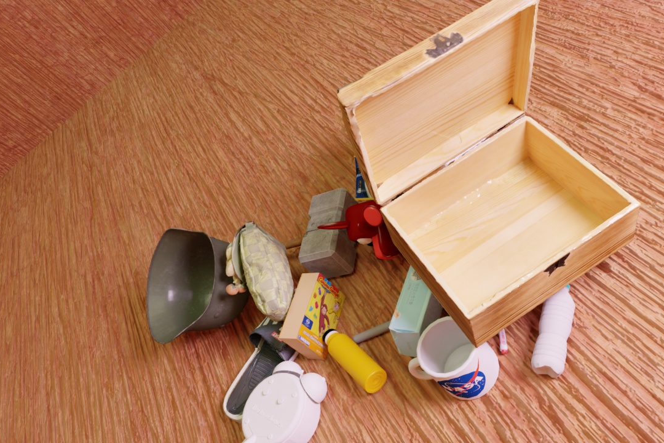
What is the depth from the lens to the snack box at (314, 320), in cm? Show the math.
Edge pixels: (327, 279), (300, 353)
True size parallel to the image plane ≈ 14.2 cm
Size in the image = √((327 − 300)² + (353 − 279)²) = 79 px
Focal length ≈ 560 px
Distance = focal length × true size ÷ size in the image = 560 × 14.2 ÷ 79 = 100.7 cm
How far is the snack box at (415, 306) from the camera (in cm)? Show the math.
Edge pixels: (424, 283), (400, 354)
True size parallel to the image plane ≈ 12.0 cm
Size in the image = √((424 − 400)² + (354 − 283)²) = 75 px
Distance = focal length × true size ÷ size in the image = 560 × 12.0 ÷ 75 = 89.6 cm
